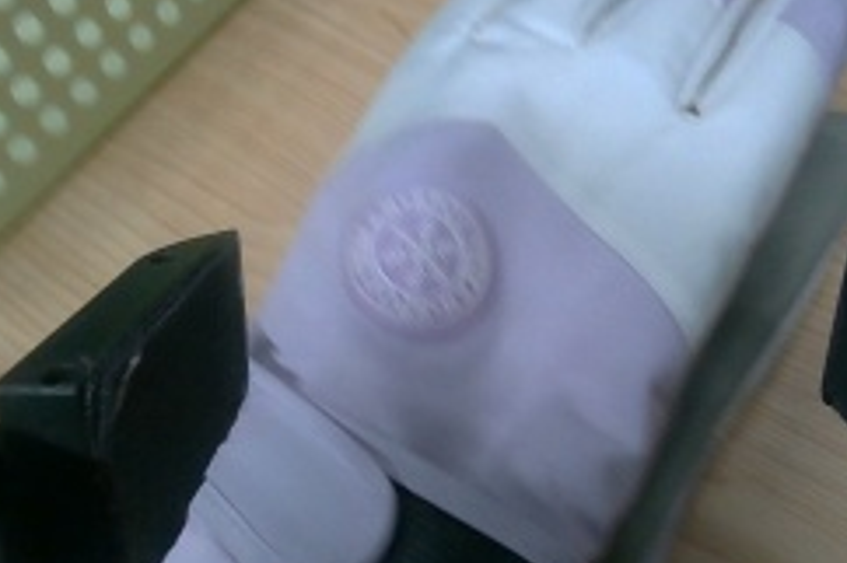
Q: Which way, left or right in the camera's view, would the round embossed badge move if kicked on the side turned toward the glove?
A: left
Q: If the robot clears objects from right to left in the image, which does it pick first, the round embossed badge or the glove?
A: the glove
